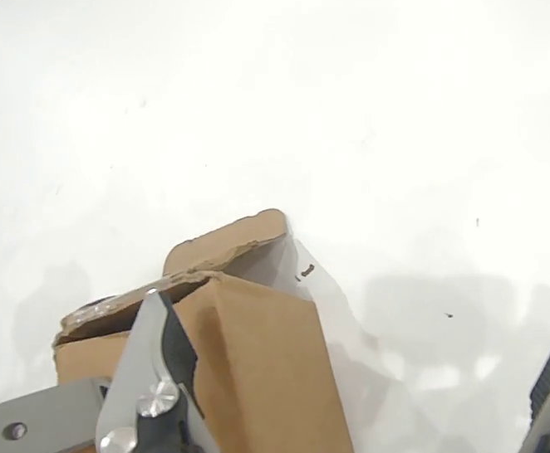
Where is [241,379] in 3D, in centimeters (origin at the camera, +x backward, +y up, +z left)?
(-13.0, -5.0, 1.0)

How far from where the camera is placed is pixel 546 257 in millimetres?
161

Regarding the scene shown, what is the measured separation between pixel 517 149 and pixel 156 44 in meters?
0.270

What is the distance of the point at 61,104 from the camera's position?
357 millimetres

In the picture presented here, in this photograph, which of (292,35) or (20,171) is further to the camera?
(20,171)

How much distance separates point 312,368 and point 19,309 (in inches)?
9.28

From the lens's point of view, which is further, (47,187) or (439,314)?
(47,187)

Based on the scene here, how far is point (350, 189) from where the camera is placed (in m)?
0.217

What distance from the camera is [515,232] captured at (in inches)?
6.71

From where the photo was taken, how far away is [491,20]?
8.31 inches

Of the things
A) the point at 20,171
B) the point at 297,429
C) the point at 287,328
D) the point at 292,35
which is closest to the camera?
the point at 297,429

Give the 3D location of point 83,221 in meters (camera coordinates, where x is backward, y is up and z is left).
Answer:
(-0.303, 0.004, 0.129)

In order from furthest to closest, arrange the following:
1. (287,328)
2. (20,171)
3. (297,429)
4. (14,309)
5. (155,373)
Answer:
(20,171) → (14,309) → (287,328) → (297,429) → (155,373)

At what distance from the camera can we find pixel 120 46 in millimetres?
347

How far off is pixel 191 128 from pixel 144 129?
41 mm

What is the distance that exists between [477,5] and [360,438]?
9.53 inches

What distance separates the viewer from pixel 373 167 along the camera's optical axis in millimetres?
215

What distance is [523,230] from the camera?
16.9 cm

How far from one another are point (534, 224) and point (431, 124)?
0.076m

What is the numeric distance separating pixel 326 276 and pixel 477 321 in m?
0.078

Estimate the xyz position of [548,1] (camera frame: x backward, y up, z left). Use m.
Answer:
(-0.200, 0.125, -0.148)

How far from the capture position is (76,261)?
11.58 inches

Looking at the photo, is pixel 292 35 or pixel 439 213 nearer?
pixel 439 213
